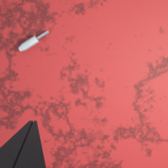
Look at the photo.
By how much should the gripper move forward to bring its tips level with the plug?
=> 95 millimeters
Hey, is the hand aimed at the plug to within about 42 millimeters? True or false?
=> false
